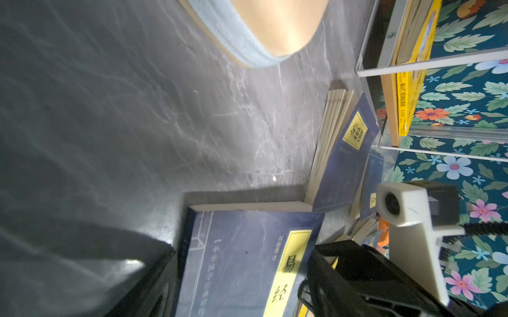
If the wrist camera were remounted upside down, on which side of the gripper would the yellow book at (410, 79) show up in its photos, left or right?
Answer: left
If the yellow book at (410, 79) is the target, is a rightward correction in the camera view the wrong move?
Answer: no
